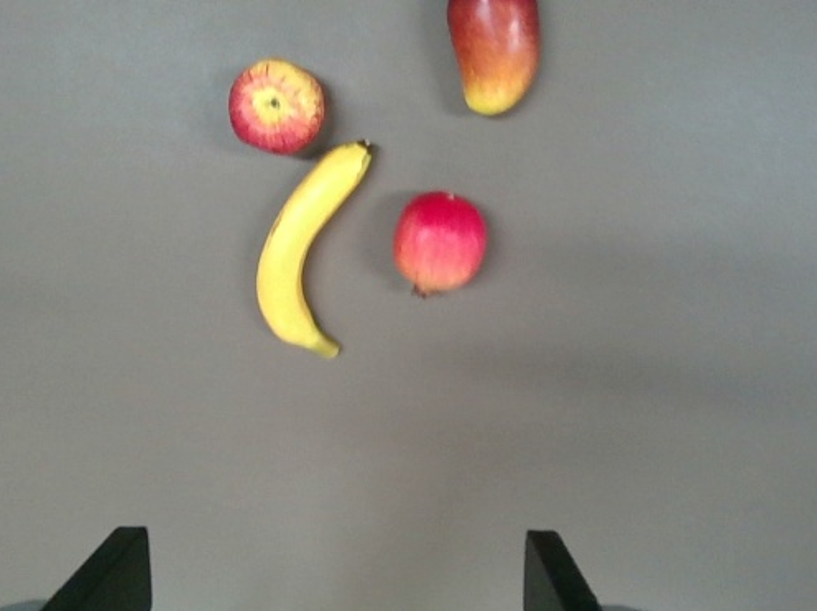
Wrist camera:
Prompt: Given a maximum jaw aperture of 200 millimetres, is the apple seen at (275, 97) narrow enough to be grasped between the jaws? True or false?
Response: true

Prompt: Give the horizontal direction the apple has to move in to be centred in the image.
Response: right

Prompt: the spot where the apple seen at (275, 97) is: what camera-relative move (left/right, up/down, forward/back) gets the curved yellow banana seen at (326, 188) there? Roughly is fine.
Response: left: 35 millimetres / up: 59 millimetres / back: 42 millimetres

